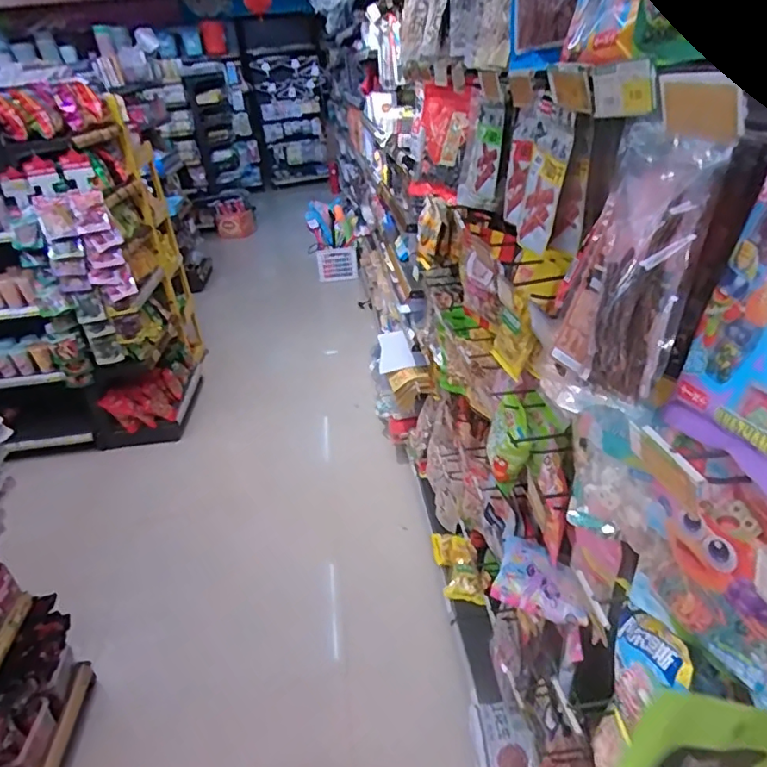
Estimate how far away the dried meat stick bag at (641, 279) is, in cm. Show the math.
Edges: (661, 124), (578, 395)
Actual size ≈ 27.3 cm
Size in the image = √((661 − 578)² + (395 − 124)²) = 283 px
Focal length ≈ 550 px
Distance = focal length × actual size ÷ size in the image = 550 × 27.3 ÷ 283 = 53.1 cm
